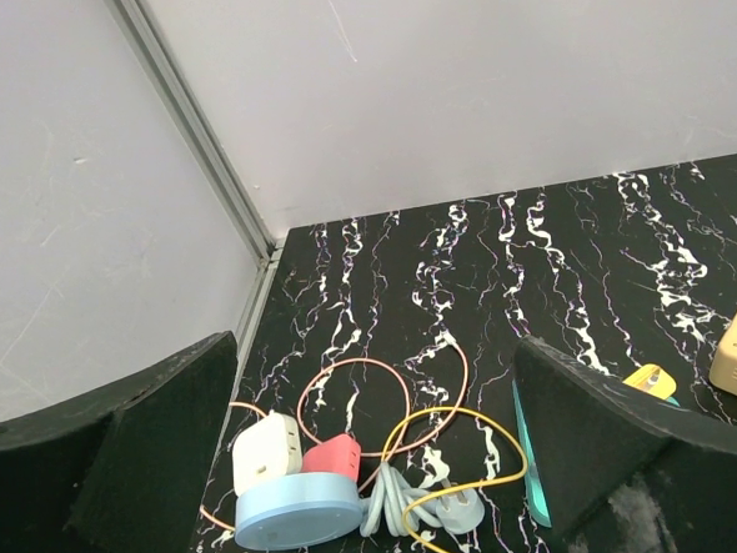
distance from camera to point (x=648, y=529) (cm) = 8
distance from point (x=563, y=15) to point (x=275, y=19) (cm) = 33
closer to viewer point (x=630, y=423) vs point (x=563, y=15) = point (x=630, y=423)
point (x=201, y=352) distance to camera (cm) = 12
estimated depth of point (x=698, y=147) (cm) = 64
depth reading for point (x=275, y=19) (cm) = 58
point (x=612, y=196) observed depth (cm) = 64
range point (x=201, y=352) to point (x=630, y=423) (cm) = 10
